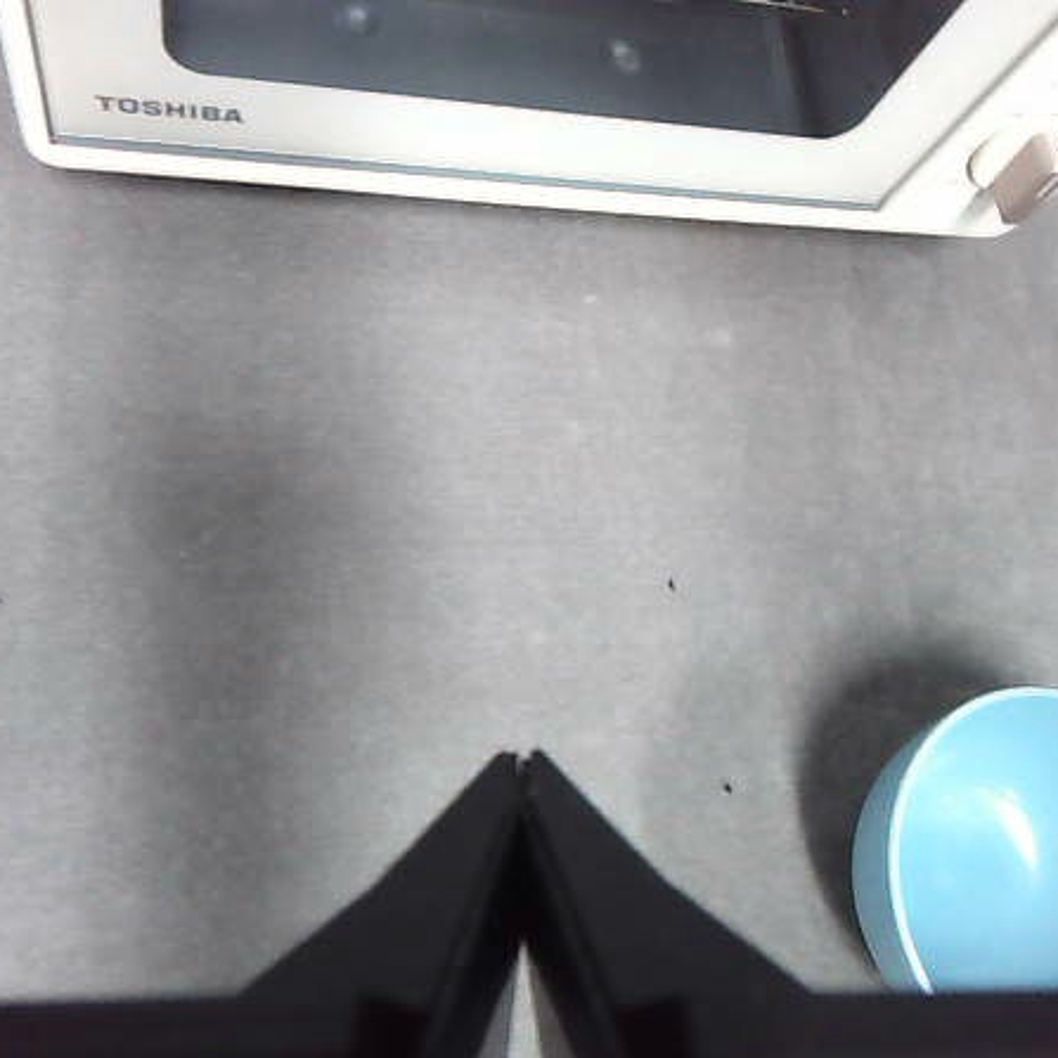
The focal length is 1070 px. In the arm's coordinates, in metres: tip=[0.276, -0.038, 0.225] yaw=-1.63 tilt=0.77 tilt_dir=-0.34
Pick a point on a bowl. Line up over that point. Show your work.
Bowl: at (1035, 850)
Where the gripper would land: (338, 930)
Error right in the image ≈ 0.245 m
Error up in the image ≈ 0.029 m
Image right, in the arm's axes = (cos(yaw), sin(yaw)) = (cos(-1.63), sin(-1.63)) = (-0.059, -0.998)
Image up, in the arm's axes = (-sin(yaw), cos(yaw)) = (0.998, -0.059)
Move = error right * image right + error up * image up = 0.245 * (-0.059, -0.998) + 0.029 * (0.998, -0.059) = (0.014, -0.246) m
Goal = tip + move = (0.276, -0.038) + (0.014, -0.246) = (0.290, -0.284) m
Length of the move = sqrt(0.014^2 + (-0.246)^2) = 0.246 m
Lined up already (within 0.02 m)? 0.246 >= 0.02, so no
